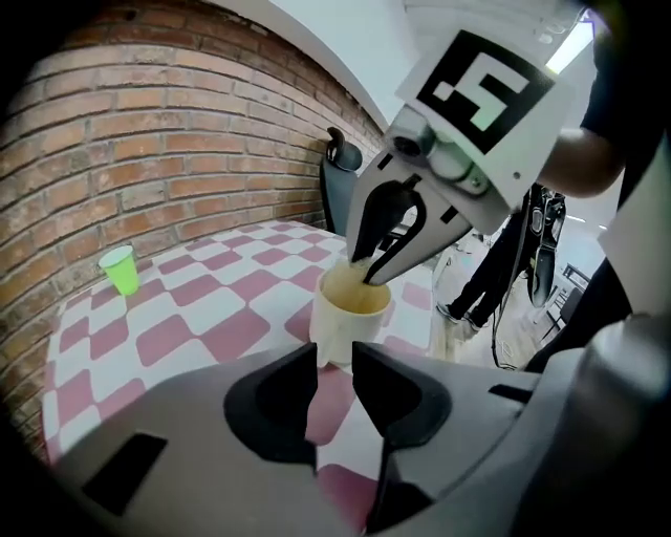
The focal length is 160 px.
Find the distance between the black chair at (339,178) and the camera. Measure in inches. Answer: 26.8
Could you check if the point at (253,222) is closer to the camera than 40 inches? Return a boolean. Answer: True
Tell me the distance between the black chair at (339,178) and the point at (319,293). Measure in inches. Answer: 27.0
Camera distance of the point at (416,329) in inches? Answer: 9.6
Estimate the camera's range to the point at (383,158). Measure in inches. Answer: 4.5
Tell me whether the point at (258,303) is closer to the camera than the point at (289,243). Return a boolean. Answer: True
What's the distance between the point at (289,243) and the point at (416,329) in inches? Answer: 15.4
